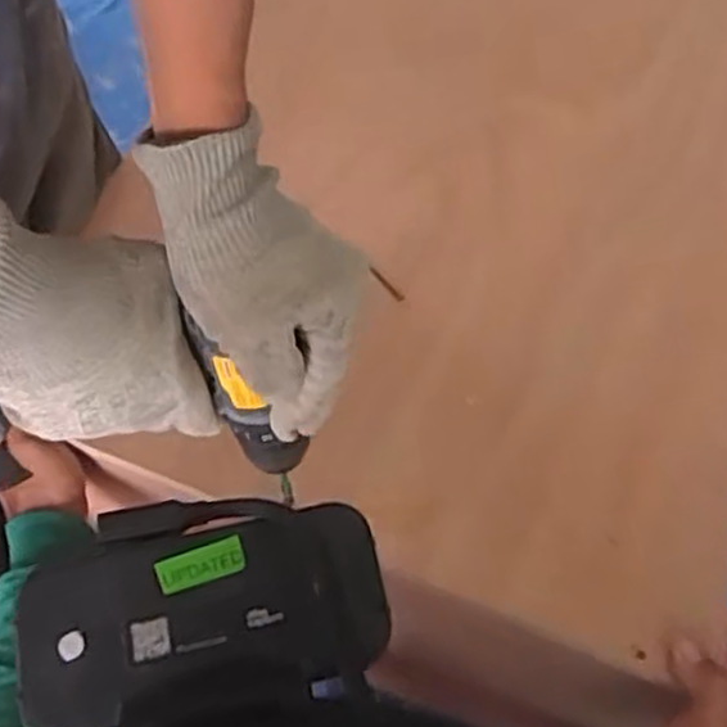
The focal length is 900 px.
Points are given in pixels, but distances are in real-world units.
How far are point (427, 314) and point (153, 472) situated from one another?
0.24 m

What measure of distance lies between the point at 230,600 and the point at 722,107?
0.71 metres

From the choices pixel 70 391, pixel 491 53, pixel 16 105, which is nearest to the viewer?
pixel 70 391

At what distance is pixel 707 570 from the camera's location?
587mm

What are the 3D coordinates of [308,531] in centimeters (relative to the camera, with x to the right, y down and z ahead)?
(-1.6, 4.9, 26.8)

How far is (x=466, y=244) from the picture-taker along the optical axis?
74.8cm

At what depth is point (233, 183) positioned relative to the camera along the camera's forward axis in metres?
0.40

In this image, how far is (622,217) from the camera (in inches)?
29.63

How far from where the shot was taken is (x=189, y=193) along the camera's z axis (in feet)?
1.28

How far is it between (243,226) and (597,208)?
448 mm

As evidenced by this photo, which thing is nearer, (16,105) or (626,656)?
(16,105)

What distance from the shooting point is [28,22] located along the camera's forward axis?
1.681 ft

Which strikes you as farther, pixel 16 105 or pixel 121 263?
pixel 16 105

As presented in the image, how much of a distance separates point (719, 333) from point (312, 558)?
51.3cm

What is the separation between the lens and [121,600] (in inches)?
10.25

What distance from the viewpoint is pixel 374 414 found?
694mm

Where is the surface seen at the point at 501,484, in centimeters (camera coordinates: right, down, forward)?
(10.0, 8.8, 65.0)

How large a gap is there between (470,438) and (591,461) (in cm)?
8.9

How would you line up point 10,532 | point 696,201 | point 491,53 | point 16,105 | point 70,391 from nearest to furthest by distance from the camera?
point 70,391, point 16,105, point 10,532, point 696,201, point 491,53

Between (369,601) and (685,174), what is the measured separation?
61.8 centimetres

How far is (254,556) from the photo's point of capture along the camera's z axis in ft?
0.87

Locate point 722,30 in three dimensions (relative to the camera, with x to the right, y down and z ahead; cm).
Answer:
(34.5, -32.0, 84.0)

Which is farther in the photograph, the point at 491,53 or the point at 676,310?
the point at 491,53
